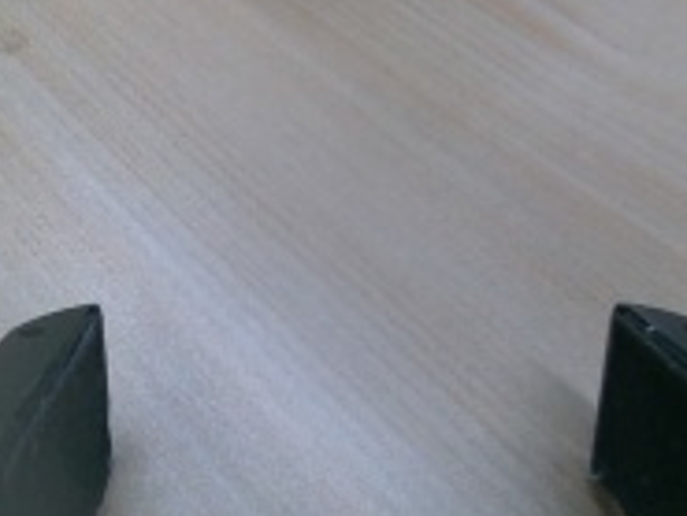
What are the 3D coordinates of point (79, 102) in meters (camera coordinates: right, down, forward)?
(-0.045, -0.027, 0.137)

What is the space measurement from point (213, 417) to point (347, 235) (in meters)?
0.036

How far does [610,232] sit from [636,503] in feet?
0.170

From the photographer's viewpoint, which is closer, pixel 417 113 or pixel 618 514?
pixel 618 514

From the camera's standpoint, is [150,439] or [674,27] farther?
[674,27]

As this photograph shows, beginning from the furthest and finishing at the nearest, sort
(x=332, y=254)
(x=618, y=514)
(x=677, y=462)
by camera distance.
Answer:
1. (x=332, y=254)
2. (x=618, y=514)
3. (x=677, y=462)

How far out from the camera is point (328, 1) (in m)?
0.155

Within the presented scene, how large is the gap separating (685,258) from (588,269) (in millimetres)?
15

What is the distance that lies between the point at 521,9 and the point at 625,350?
3.52 inches

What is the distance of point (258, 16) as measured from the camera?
15.2 cm

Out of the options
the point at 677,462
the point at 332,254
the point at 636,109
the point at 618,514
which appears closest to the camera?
the point at 677,462

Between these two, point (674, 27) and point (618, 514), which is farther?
point (674, 27)

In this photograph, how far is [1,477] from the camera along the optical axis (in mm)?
59

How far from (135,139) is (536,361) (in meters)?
0.073

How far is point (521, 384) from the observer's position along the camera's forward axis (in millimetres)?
112

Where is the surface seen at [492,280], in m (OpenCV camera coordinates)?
(0.022, 0.003, 0.121)

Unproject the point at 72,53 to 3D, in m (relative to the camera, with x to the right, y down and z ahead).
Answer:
(-0.049, -0.036, 0.144)

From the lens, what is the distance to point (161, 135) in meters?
0.134

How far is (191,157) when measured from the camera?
13.1cm

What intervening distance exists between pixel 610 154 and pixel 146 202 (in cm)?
7.6

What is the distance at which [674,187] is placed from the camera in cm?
13.4

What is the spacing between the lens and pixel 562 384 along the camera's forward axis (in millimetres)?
112

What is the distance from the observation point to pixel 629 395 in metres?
0.086
